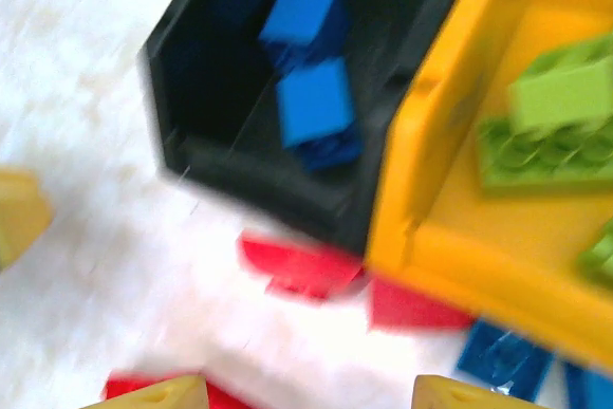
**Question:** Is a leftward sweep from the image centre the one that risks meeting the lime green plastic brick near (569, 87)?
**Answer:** No.

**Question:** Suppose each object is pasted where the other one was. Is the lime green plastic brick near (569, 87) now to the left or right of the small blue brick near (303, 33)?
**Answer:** Left.

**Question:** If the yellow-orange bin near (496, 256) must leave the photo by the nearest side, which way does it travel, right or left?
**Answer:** Right.

